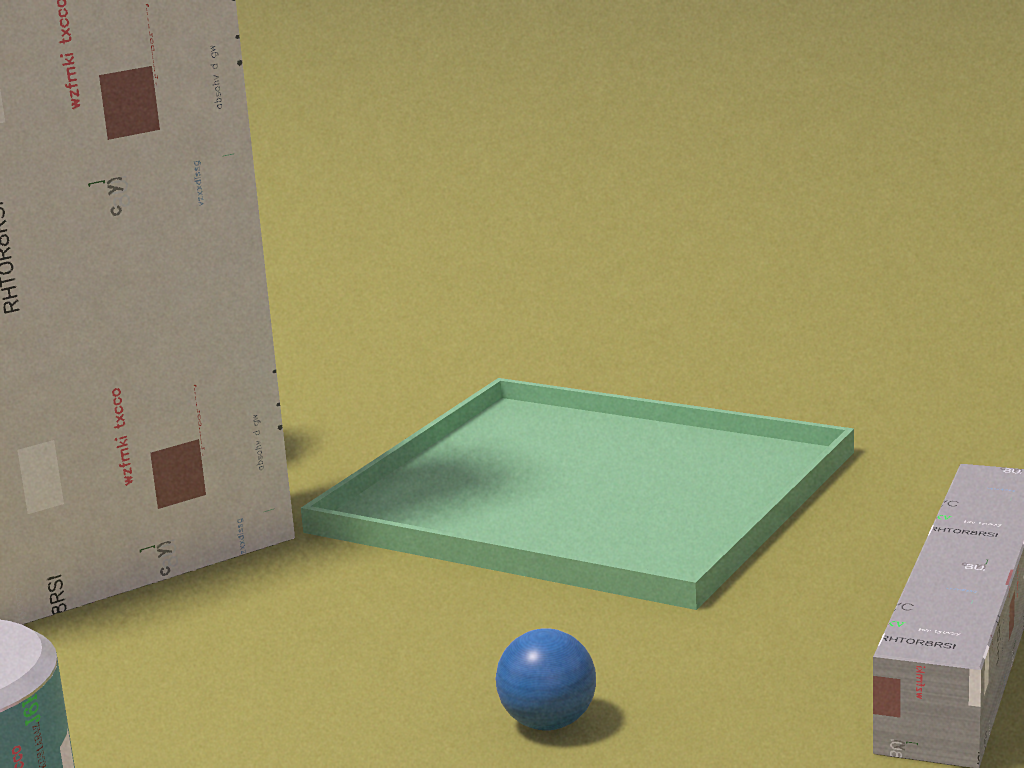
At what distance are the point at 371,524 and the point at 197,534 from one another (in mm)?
83

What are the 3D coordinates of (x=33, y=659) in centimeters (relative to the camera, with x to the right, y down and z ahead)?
(-14.7, 8.5, 61.9)

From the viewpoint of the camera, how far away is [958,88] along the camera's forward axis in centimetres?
180.4

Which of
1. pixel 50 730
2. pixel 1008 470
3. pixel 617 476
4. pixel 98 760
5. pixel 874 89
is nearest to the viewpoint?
pixel 50 730

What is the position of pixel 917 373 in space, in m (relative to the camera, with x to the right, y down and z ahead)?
(0.230, -0.006, 1.142)

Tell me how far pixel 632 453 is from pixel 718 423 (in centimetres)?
5.4

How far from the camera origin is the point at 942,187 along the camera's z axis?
4.928 feet

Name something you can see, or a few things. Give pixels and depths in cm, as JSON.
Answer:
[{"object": "tray", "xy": [586, 489], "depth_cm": 101.0}]

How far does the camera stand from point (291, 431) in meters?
1.119

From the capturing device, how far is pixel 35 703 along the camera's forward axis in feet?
2.000

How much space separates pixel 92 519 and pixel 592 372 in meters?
0.358

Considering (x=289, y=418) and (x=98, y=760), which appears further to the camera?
(x=289, y=418)

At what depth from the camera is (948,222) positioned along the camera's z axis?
1416 mm

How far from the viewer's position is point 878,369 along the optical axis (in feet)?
3.780

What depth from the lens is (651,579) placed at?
0.893 m

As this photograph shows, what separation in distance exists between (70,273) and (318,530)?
0.612 ft

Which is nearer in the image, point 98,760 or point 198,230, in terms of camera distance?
point 98,760

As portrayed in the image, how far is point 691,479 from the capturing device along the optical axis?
1.014 m
